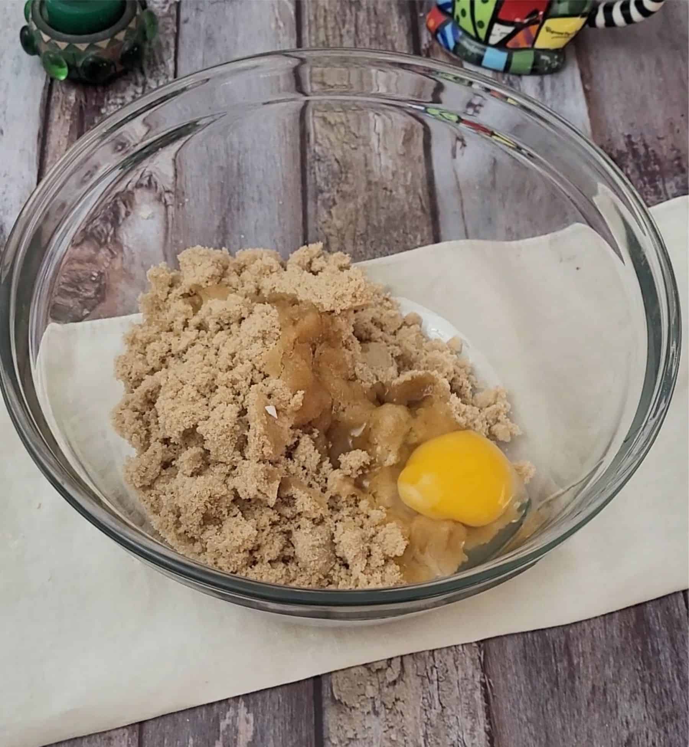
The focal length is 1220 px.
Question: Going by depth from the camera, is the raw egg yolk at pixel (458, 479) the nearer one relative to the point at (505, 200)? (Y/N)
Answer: Y.

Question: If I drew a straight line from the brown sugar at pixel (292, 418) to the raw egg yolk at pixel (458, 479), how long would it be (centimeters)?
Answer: 6.0 centimeters.

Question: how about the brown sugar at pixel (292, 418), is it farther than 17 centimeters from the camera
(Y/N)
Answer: Y.

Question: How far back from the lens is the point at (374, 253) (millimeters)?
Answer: 505 millimeters.

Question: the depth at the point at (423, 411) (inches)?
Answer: 17.2 inches.

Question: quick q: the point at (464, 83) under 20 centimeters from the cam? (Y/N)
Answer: N.

